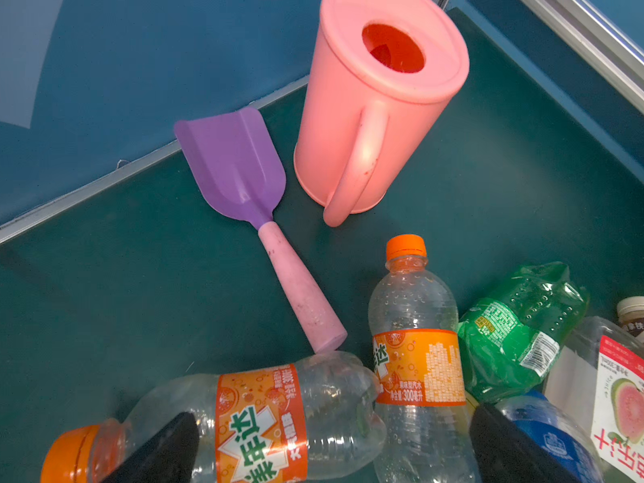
Checking: how far is the pink watering can seen at x=366, y=105 from my camera right now, in centimeters?
15.9 cm
depth from camera for the purple scoop seen at x=237, y=167
Answer in centimeters.
23.4 cm
Can you tell how far the point at x=508, y=364 is from the camera, in centimeters?
19.3 cm
I'm trying to figure out how much farther back the point at x=103, y=104 is than the point at x=335, y=105. Any idea, in centimeters?
4.4 cm
Say the depth of the point at x=237, y=413. Answer in centimeters.
12.4 cm
From the camera, how far is the point at x=422, y=215, in centimeters?
27.1 cm
